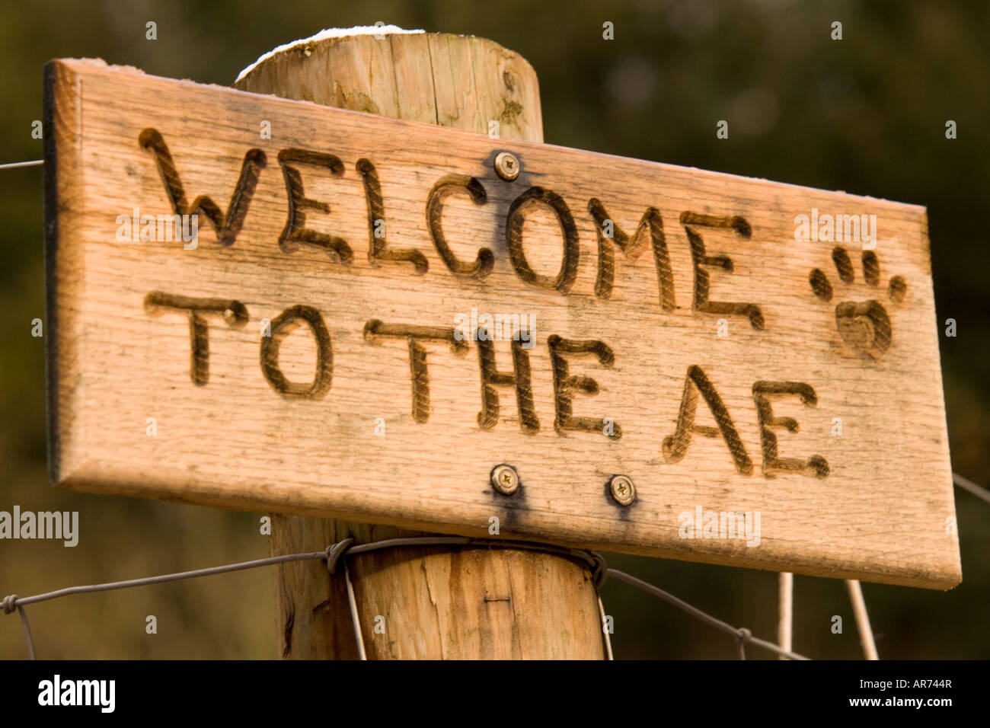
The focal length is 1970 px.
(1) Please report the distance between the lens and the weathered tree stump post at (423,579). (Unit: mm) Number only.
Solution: 737
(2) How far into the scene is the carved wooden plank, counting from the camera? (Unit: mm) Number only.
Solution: 720
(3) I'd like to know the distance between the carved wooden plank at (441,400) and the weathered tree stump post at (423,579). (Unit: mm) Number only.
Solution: 69
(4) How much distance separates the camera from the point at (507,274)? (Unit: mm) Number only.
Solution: 749
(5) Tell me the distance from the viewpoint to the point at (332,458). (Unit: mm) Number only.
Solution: 692
